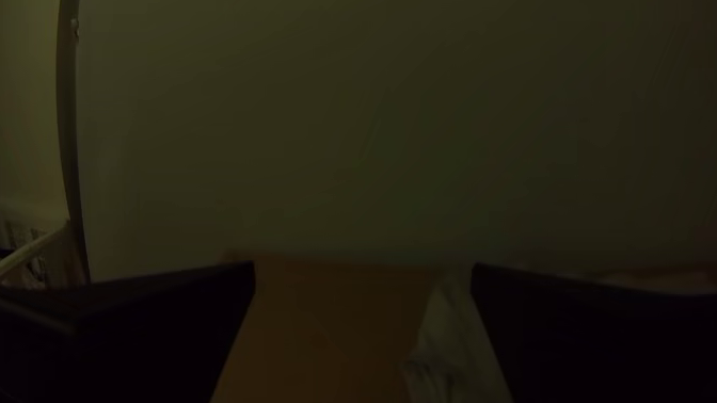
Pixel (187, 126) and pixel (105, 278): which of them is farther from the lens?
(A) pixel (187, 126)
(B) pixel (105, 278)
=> (B) pixel (105, 278)
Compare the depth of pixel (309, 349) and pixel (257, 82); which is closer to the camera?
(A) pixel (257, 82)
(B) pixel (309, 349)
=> (B) pixel (309, 349)
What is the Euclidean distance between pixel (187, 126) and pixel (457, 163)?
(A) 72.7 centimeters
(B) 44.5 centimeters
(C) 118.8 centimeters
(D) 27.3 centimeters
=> (B) 44.5 centimeters
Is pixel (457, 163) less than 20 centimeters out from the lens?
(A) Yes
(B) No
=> (B) No
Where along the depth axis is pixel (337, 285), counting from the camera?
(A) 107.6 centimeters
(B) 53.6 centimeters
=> (B) 53.6 centimeters
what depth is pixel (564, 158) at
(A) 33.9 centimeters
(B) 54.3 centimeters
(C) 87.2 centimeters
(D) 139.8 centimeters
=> (B) 54.3 centimeters
